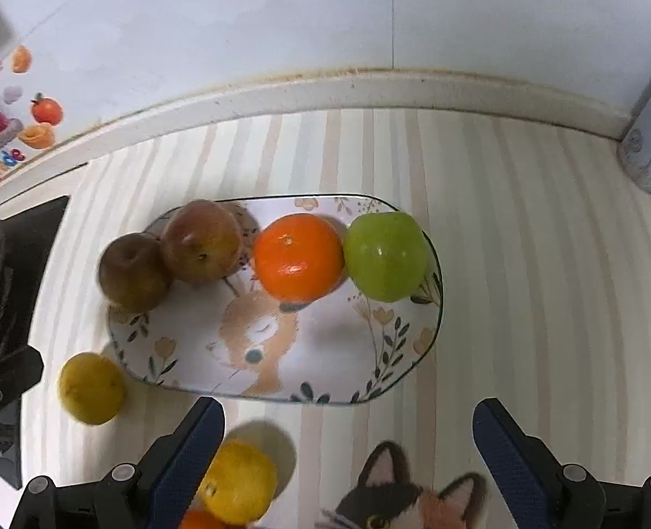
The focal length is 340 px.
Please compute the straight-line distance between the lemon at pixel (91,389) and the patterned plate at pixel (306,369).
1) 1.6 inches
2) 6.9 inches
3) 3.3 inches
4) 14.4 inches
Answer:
2
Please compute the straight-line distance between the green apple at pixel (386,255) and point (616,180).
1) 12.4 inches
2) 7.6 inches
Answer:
1
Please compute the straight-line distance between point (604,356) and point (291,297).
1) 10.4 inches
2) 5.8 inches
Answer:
1
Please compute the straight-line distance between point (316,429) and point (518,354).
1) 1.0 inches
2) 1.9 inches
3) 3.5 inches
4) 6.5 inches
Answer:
4
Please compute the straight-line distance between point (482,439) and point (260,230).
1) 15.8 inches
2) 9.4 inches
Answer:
2
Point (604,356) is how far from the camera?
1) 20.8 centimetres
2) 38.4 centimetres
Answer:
1
